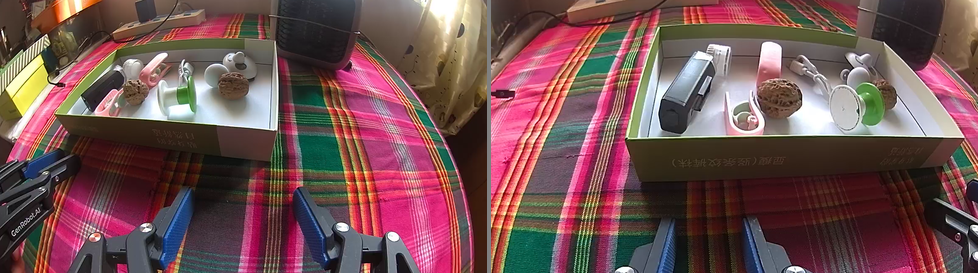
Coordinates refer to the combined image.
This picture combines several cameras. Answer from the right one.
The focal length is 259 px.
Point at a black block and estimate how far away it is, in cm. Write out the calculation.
Location: (686, 92)
Endpoints: (671, 82), (702, 103)
Apparent size = √((702 − 671)² + (103 − 82)²) = 37 px
Real size ≈ 2.4 cm
Distance = focal length × real size / apparent size = 259 × 2.4 / 37 = 16.8 cm
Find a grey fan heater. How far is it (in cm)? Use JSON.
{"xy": [903, 13], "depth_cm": 19.6}
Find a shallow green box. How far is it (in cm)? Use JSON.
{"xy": [793, 161], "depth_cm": 13.4}
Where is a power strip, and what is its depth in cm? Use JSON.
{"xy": [642, 2], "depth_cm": 34.3}
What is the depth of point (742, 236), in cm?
12.4
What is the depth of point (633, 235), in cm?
12.5
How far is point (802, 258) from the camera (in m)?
0.117
